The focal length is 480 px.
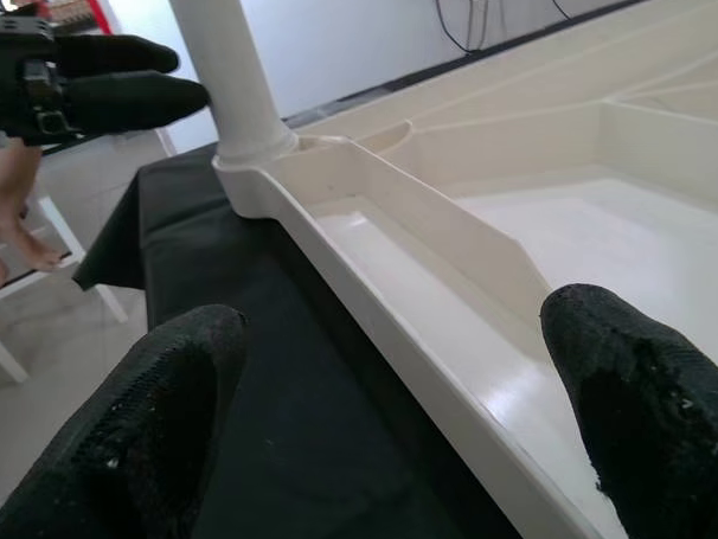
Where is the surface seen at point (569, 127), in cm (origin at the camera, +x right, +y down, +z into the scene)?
(11.6, -7.8, 26.2)

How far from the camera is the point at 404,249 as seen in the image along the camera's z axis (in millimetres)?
240

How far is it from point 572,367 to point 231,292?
0.705 feet

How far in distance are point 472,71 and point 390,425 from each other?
25.3 cm

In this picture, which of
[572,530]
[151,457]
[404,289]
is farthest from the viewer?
[404,289]

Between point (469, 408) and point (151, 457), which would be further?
point (469, 408)

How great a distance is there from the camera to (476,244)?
0.631ft

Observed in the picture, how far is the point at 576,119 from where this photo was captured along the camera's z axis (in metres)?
0.26

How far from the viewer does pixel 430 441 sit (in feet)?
0.53

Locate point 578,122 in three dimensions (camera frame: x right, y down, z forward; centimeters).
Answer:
(12.1, -8.0, 26.1)

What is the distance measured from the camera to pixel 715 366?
0.07 meters

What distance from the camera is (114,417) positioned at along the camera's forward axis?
0.06 meters

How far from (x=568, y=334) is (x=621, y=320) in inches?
0.50

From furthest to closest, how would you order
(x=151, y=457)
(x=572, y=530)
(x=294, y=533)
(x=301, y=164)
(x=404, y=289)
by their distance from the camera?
(x=301, y=164)
(x=404, y=289)
(x=294, y=533)
(x=572, y=530)
(x=151, y=457)

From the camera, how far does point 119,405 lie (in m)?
0.06

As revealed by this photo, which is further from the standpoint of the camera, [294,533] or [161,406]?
[294,533]

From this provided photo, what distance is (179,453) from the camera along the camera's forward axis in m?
0.07

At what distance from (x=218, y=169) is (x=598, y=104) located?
0.751 ft

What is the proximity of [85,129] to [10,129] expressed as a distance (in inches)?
1.47

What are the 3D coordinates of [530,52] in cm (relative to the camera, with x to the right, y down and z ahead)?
(11.9, -15.0, 32.9)

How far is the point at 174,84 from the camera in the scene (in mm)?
275

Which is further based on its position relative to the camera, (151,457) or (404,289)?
(404,289)

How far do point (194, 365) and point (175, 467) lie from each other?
0.01m
